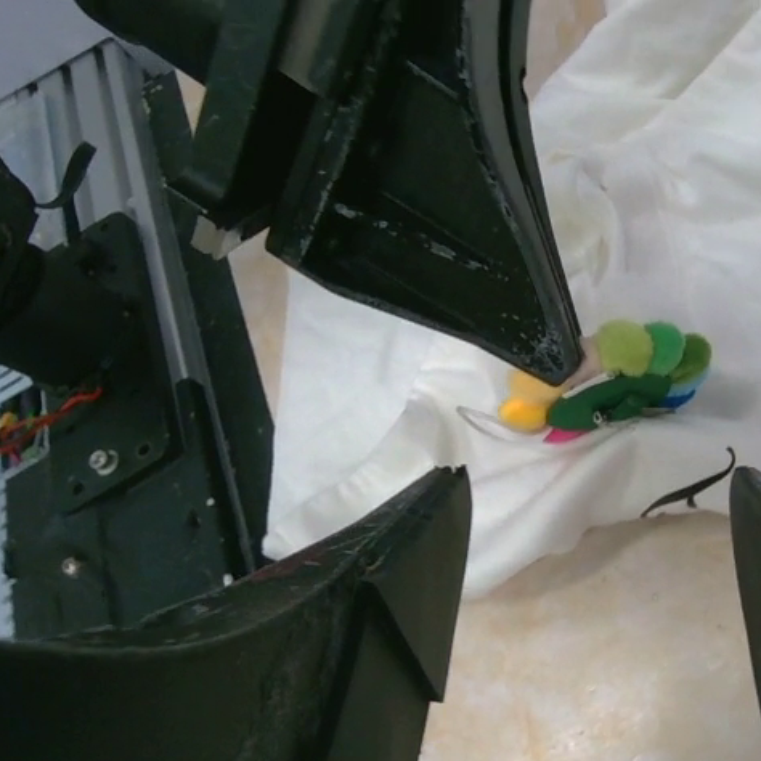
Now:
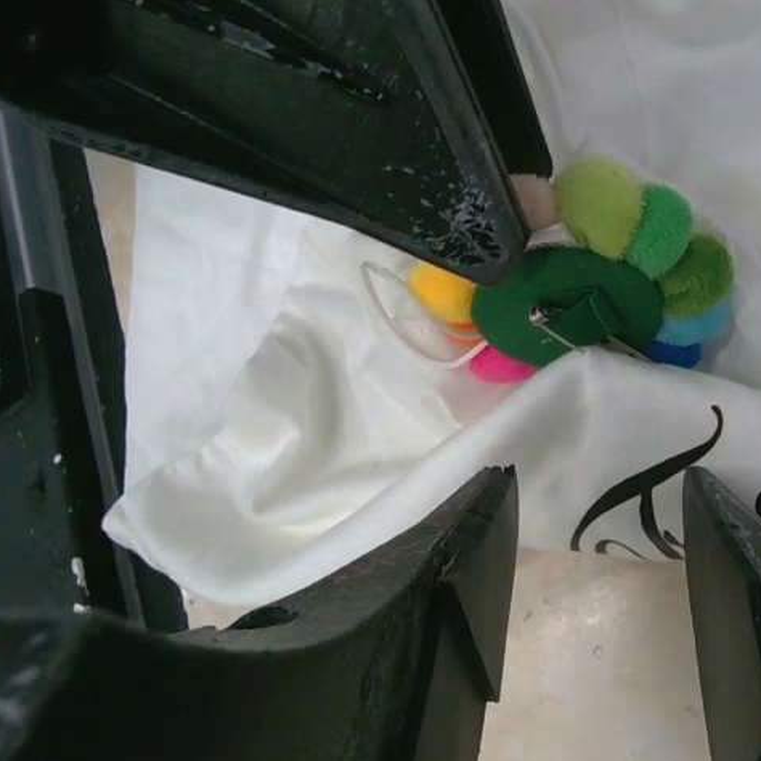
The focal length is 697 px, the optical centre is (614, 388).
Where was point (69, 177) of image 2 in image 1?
[207, 300]
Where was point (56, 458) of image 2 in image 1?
[209, 501]
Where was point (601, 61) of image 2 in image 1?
[646, 230]
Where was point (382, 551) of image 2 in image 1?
on the gripper
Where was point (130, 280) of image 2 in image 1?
[280, 366]
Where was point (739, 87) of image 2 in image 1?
[730, 247]
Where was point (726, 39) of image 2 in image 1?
[721, 221]
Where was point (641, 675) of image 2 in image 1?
[685, 607]
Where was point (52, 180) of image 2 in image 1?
[200, 300]
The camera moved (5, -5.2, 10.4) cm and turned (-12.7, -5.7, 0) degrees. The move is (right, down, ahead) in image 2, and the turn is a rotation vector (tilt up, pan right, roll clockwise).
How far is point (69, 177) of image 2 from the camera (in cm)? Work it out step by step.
In image 1: (207, 300)
Lens distortion: too large to triangulate
Depth by eye ≈ 31.4 cm
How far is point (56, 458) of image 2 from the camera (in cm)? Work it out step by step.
In image 1: (209, 501)
Lens distortion: too large to triangulate
Depth by eye ≈ 27.2 cm
